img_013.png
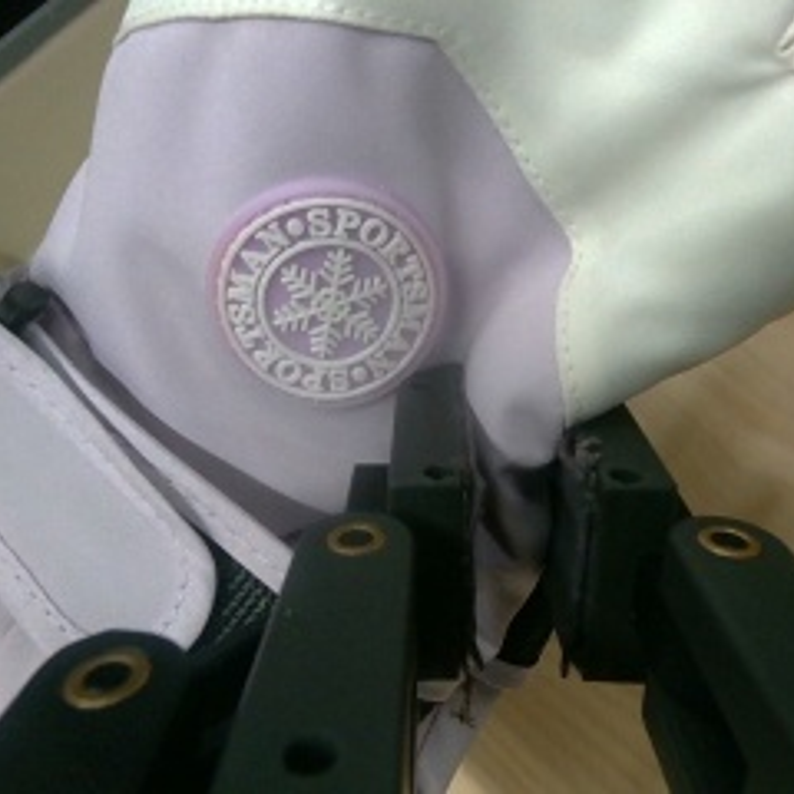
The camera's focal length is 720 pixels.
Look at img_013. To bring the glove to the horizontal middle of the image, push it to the left.
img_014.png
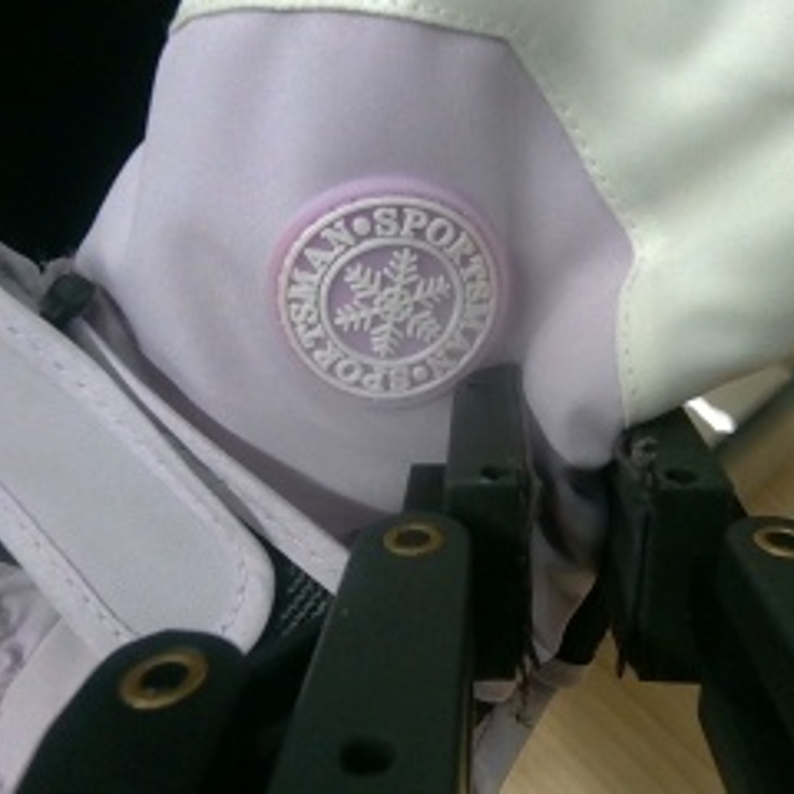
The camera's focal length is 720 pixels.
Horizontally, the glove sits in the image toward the right.
